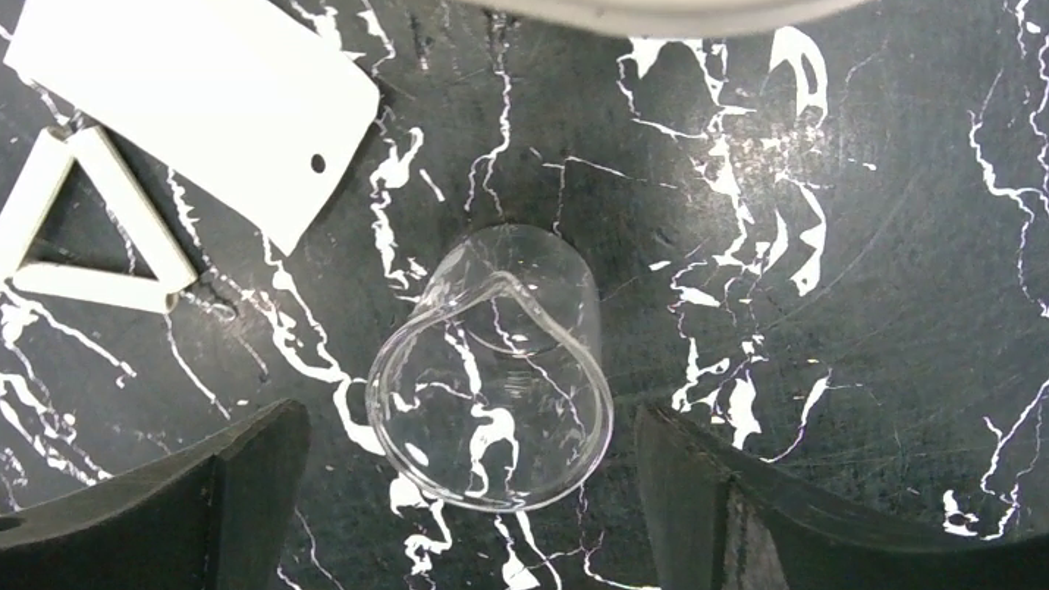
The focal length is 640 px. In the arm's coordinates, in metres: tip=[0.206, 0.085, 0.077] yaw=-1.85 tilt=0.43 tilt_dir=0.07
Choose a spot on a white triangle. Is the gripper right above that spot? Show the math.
White triangle: at (40, 278)
Going straight down, the gripper lands at: (506, 299)
Error right in the picture ≈ -0.161 m
Error up in the picture ≈ 0.003 m
Picture right, in the arm's axes = (cos(yaw), sin(yaw)) = (cos(-1.85), sin(-1.85)) = (-0.276, -0.961)
Picture up, in the arm's axes = (-sin(yaw), cos(yaw)) = (0.961, -0.276)
Move = error right * picture right + error up * picture up = -0.161 * (-0.276, -0.961) + 0.003 * (0.961, -0.276) = (0.047, 0.154) m
Target = tip + move = (0.206, 0.085) + (0.047, 0.154) = (0.253, 0.239) m
Distance to move = sqrt(0.047^2 + 0.154^2) = 0.161 m
Lined up (within 0.02 m)? 0.161 >= 0.02, so no
